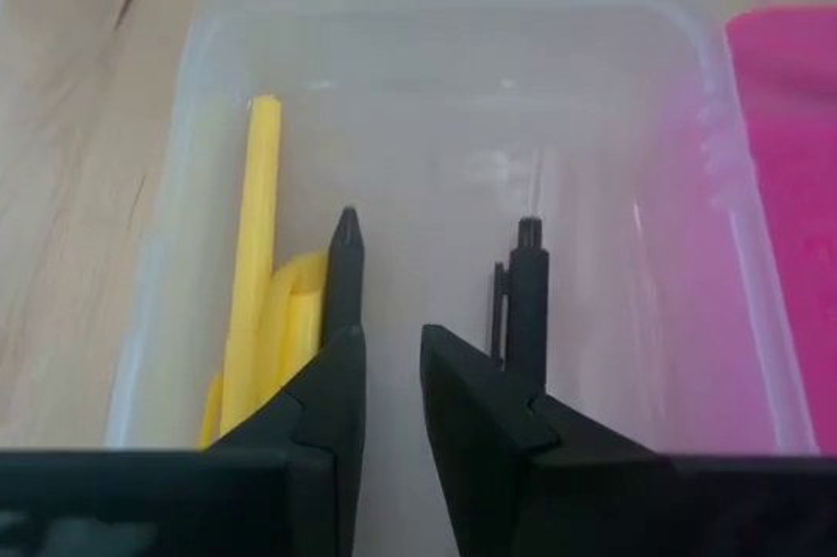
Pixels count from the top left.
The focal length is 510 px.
Q: Move the end effector until it points at the black pen — how far in each direction, sideways and vertical?
A. 4.0 centimetres right, 0.2 centimetres up B. 4.0 centimetres left, 0.2 centimetres up
A: A
Q: Along the gripper's forward direction, how far do the fingertips have left to the black pen?
A. 1.7 centimetres B. 3.4 centimetres
A: B
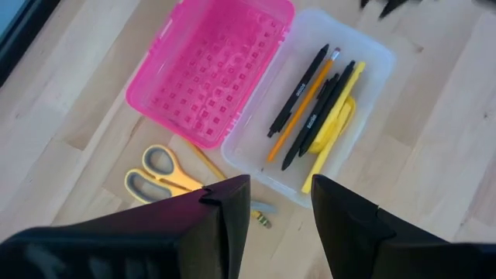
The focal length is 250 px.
Q: Along the gripper's forward direction, how far do the fingertips have left to the yellow pencil near (297, 115)?
A. 9.5 centimetres B. 22.2 centimetres C. 33.8 centimetres D. 14.5 centimetres
A: B
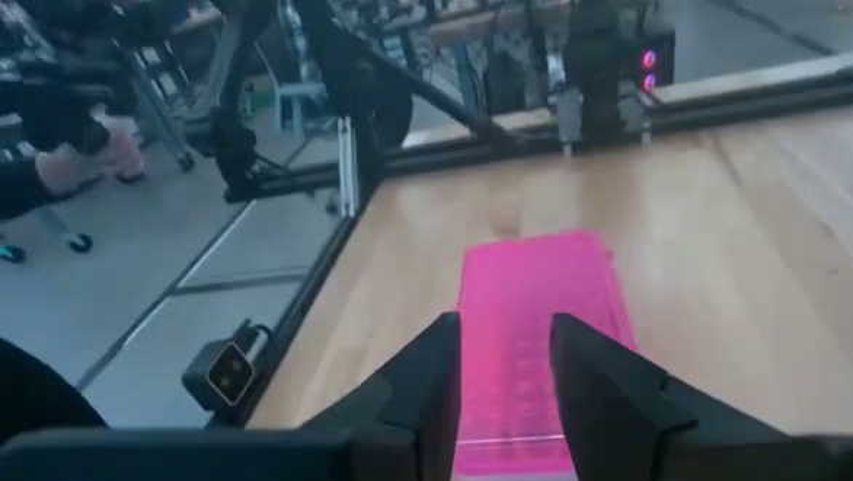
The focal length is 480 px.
Q: Along the gripper's forward direction, how far do the fingertips have left to the box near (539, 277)?
A. 64.6 centimetres B. 24.9 centimetres C. 15.5 centimetres D. 40.1 centimetres
A: B
